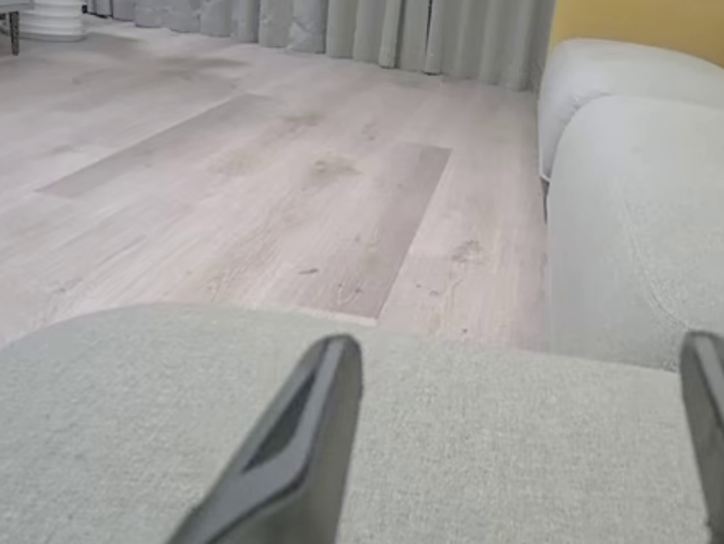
From where the picture was taken, the point at column 552, row 484 is about 1.0 feet away.
From the point at column 650, row 79 to the point at column 509, row 367 it is 5.0 feet.
The point at column 302, row 45 lies at roughly 12.0 feet from the camera.
The photo places the point at column 509, row 367 at a depth of 1.3 feet.
Looking at the point at column 672, row 204 and the point at column 650, row 79, what sits nearer the lens is the point at column 672, row 204.
Of the point at column 184, row 87 and the point at column 419, row 91, the shallower in depth is the point at column 184, row 87.
